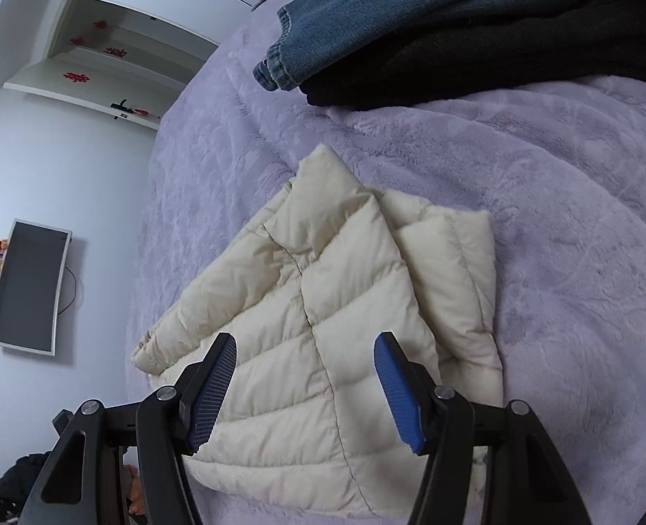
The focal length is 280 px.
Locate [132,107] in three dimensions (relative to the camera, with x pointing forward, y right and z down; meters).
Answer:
(1.460, -1.389, -1.173)

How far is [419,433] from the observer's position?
6.3 cm

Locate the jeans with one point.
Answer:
(402, 19)

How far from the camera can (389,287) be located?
0.154 m

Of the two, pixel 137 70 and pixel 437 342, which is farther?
pixel 137 70

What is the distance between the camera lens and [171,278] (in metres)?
0.488

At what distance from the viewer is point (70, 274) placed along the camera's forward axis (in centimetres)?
109.8

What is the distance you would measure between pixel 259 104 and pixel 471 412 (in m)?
0.462

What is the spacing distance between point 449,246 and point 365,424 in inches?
4.62

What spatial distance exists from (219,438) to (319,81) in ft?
1.181

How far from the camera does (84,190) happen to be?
1268 millimetres

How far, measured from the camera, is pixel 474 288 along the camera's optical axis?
145mm

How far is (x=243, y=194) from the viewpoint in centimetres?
33.1

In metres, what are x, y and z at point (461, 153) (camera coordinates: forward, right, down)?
(0.165, 0.097, -0.075)

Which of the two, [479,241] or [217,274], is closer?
[479,241]

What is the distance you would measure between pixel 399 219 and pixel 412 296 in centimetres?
6.1

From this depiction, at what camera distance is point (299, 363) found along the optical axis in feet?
0.589

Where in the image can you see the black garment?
(515, 64)

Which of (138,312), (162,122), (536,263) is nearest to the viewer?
(536,263)
